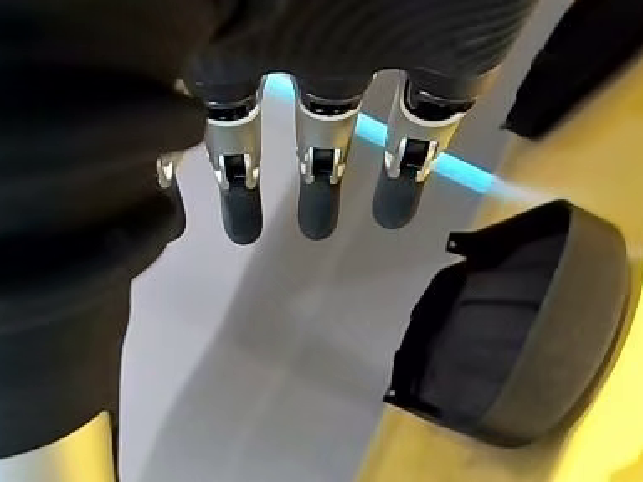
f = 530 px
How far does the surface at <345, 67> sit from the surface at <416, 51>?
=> 1 cm
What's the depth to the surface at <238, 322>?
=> 85 cm
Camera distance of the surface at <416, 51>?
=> 9 cm
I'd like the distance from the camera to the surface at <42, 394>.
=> 6 cm
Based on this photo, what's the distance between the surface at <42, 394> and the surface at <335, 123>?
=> 13 cm
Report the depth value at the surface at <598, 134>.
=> 41 cm
